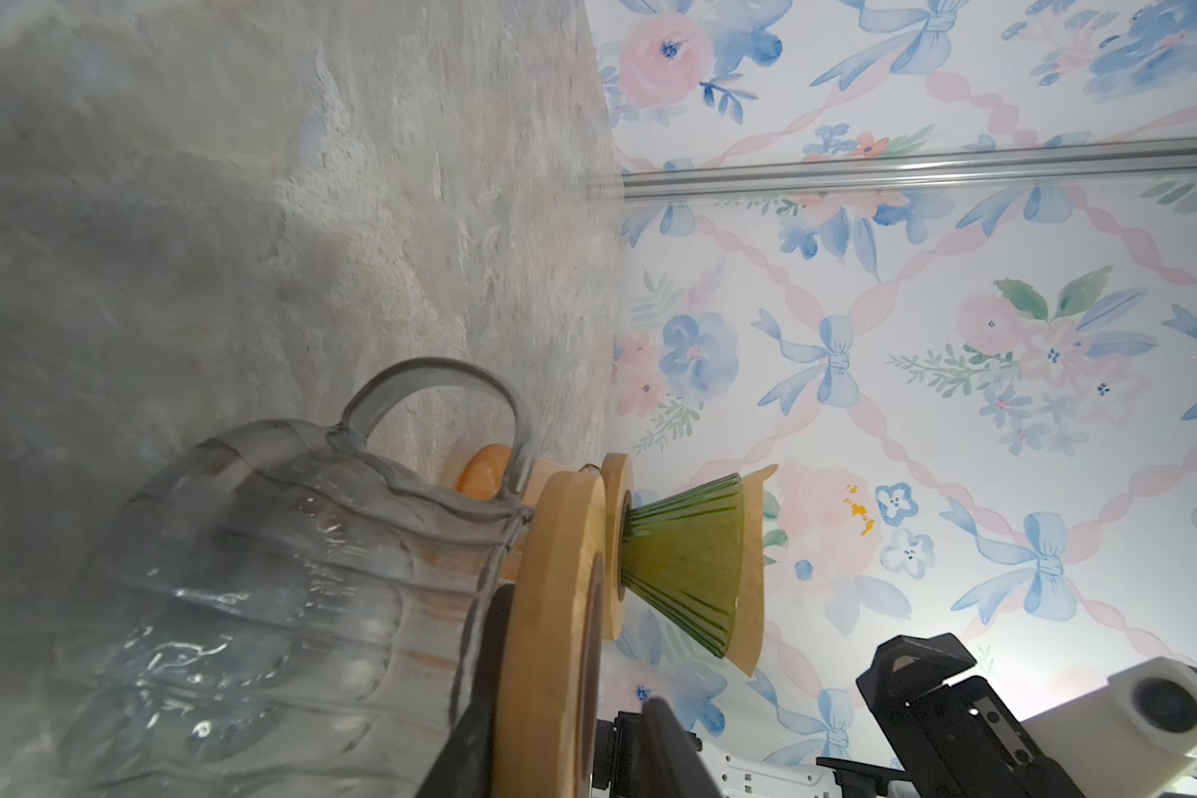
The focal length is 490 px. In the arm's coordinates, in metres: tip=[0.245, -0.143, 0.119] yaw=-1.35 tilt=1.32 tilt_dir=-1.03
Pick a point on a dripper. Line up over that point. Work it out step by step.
Dripper: pixel (688, 570)
Going straight down, the gripper lands at: (125, 644)
Gap right in the image ≈ 0.160 m
Gap up in the image ≈ -0.034 m (measured parallel to the ground, though from here the point appears above the landing spot)
Image right, in the arm's axes = (cos(yaw), sin(yaw)) = (cos(-1.35), sin(-1.35)) = (0.219, -0.976)
Image up, in the arm's axes = (-sin(yaw), cos(yaw)) = (0.976, 0.219)
Move = gap right · image right + gap up · image up = 0.160 · (0.219, -0.976) + (-0.034) · (0.976, 0.219) = (0.002, -0.164) m
New position = tip + move = (0.245, -0.143) + (0.002, -0.164) = (0.247, -0.307) m
Distance to move = √(0.002² + (-0.164)²) = 0.164 m
Lined up before the move (within 0.02 m)? 0.164 ≥ 0.02, so no
